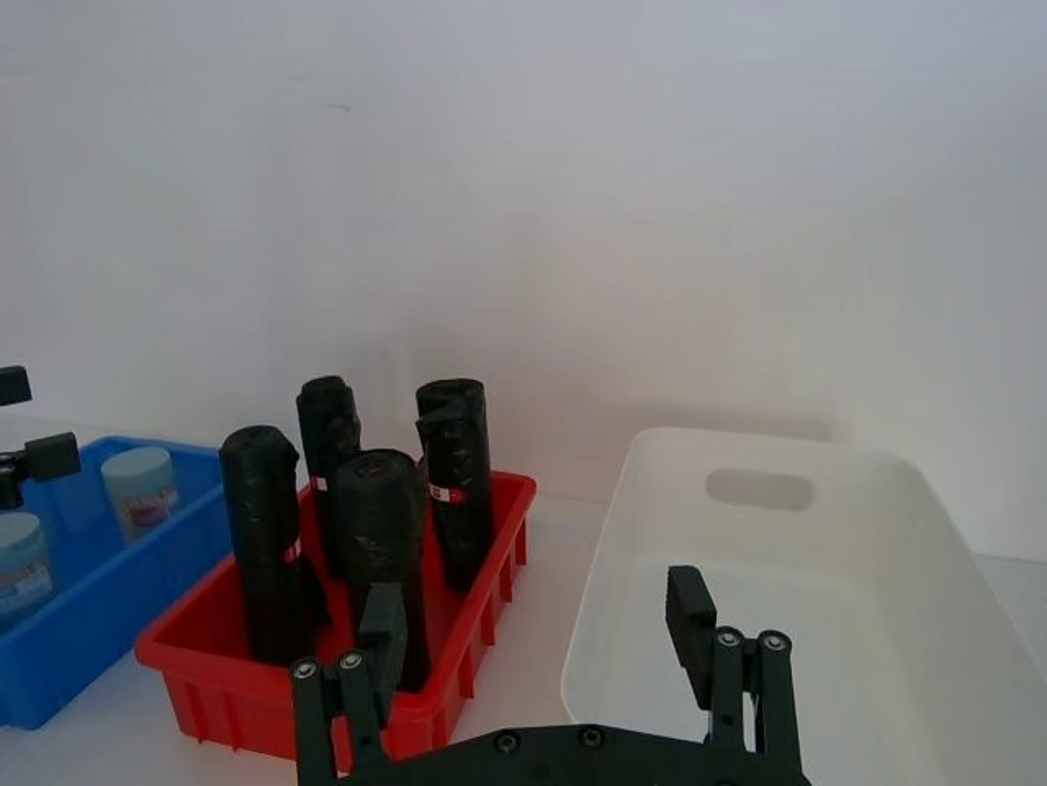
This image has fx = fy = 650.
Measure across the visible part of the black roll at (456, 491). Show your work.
Real size ~ 15.9 cm
Edges: (448, 381), (465, 590)
Apparent size = sqrt((465 - 448)**2 + (590 - 381)**2) = 210 px
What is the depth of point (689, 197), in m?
0.50
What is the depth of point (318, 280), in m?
0.62
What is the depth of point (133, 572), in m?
0.43
